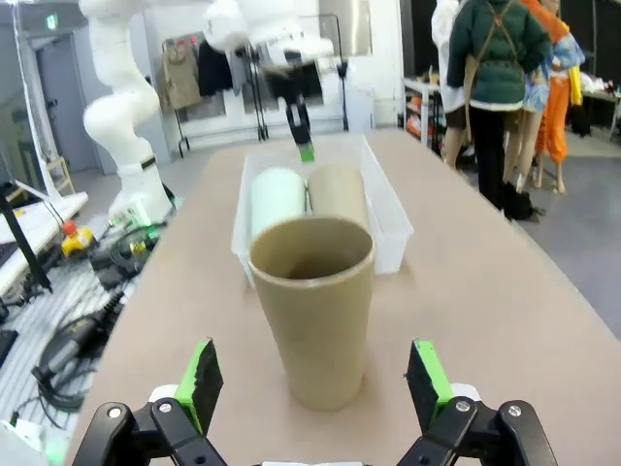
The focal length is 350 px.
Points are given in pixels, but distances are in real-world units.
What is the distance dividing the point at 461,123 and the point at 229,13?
6.701ft

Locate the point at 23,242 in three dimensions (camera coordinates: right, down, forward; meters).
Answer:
(-0.568, -0.007, 0.535)

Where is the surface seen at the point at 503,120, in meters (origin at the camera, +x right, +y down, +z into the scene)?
(1.085, -0.704, 1.703)

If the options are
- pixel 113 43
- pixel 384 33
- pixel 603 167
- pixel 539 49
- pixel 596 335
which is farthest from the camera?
pixel 384 33

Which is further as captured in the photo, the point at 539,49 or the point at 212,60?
the point at 212,60

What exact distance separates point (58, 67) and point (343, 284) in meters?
5.21

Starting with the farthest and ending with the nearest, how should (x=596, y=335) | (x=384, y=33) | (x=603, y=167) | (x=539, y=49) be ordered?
(x=384, y=33), (x=603, y=167), (x=539, y=49), (x=596, y=335)

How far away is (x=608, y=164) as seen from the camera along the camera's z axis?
9.272ft

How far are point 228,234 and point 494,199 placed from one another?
6.135 feet

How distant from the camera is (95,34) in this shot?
2.033 feet

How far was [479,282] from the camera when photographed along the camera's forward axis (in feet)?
1.35

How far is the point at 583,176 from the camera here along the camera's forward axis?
2.60m

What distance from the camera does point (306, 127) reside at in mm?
532

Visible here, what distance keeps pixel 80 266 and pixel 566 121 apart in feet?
17.58

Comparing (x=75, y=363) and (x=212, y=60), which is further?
(x=212, y=60)

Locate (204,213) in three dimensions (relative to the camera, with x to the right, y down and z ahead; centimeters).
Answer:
(-20.5, -6.3, 65.7)

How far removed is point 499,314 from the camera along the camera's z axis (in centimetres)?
36.2

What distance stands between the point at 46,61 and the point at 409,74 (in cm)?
480.6

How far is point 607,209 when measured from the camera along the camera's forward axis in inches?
82.15

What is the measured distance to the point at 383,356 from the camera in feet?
1.11

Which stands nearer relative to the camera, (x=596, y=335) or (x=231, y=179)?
(x=596, y=335)

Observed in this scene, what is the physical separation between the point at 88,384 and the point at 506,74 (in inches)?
80.79

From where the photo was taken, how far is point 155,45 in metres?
3.30
